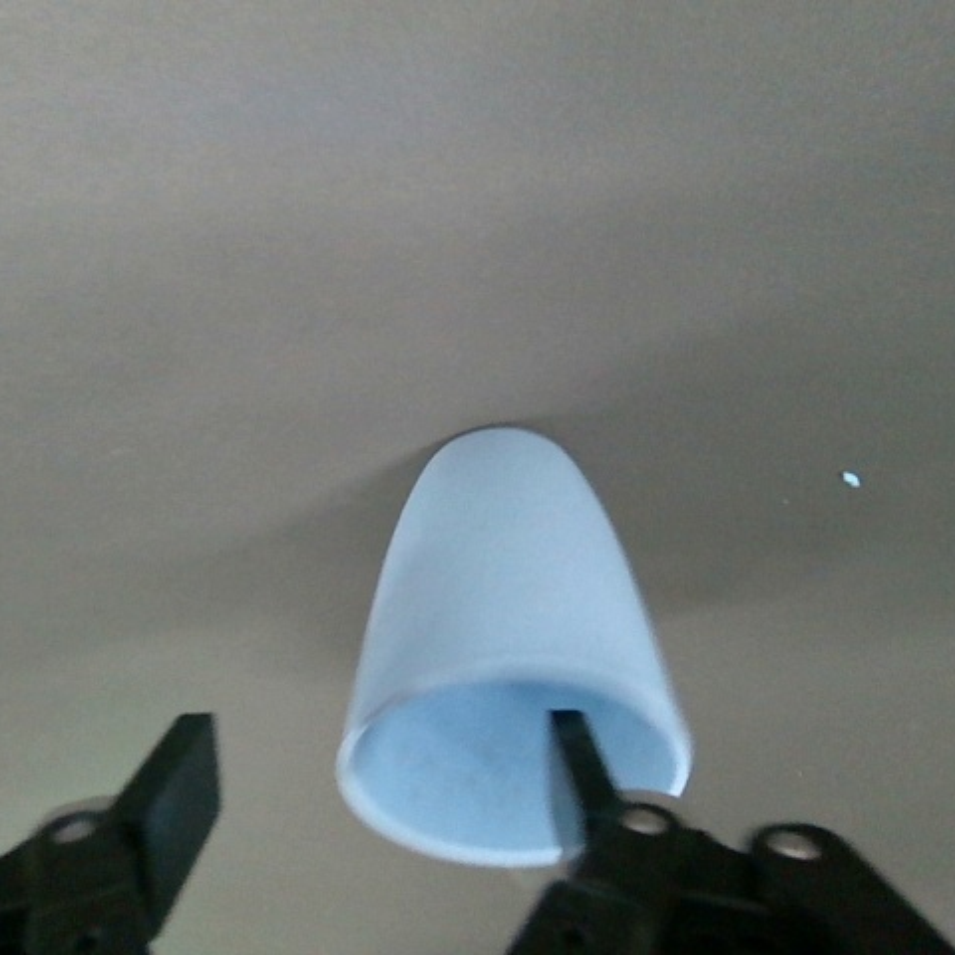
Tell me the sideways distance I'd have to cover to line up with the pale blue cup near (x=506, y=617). 0.027 metres right
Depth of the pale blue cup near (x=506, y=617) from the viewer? ~0.171 metres
